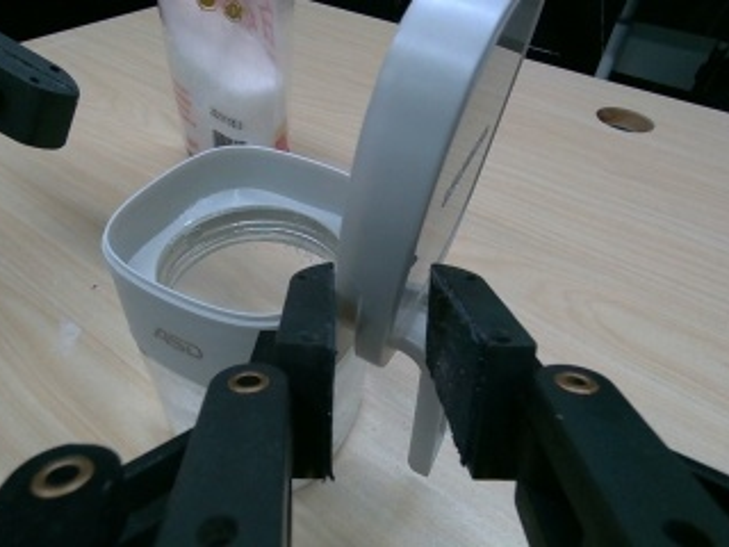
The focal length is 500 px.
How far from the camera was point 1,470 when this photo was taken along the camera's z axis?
187 millimetres

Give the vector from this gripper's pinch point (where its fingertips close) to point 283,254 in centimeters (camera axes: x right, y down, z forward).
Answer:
(-5.1, -1.8, 17.8)

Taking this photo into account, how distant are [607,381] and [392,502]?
144 mm

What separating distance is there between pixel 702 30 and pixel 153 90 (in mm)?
1555

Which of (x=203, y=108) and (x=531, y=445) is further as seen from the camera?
(x=203, y=108)

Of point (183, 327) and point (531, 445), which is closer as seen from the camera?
point (531, 445)

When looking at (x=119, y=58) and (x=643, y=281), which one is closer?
(x=643, y=281)

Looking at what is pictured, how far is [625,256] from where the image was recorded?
12.37 inches

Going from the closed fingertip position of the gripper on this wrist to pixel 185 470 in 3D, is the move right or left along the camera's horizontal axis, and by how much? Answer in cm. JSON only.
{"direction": "left", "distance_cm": 2.2}

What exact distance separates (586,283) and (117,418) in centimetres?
25.6

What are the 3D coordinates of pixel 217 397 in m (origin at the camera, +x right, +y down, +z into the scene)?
(-0.019, 0.016, 0.064)

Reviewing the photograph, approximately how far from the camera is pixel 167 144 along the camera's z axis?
371mm

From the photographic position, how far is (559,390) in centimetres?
6.9

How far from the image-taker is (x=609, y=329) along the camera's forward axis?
0.269 meters

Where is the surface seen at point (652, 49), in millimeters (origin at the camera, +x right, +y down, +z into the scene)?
(816, -638, 1441)

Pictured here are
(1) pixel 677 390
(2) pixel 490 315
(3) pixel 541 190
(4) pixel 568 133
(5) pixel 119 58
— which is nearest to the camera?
(2) pixel 490 315

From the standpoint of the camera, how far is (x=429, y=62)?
0.244 ft

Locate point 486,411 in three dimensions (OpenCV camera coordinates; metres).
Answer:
(0.018, 0.021, 0.077)

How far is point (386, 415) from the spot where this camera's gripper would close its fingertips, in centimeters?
12.1

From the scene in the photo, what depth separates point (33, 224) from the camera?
293mm

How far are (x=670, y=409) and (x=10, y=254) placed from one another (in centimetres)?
35.5

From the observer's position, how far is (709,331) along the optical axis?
0.273 meters

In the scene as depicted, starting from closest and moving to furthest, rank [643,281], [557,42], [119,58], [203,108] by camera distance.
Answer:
[203,108]
[643,281]
[119,58]
[557,42]

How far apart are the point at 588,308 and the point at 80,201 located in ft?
1.040

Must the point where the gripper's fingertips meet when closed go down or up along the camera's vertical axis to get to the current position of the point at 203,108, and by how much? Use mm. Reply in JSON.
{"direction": "up", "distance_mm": 100}

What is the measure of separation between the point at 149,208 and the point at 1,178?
0.833 feet

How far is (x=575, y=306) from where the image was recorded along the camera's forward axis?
10.98 inches
